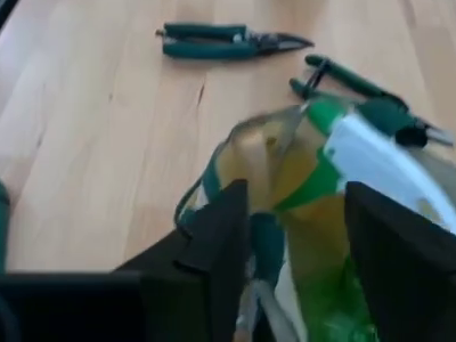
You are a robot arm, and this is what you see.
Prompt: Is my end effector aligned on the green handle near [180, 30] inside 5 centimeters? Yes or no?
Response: no

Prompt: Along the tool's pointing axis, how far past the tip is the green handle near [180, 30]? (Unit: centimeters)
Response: roughly 32.3 centimeters

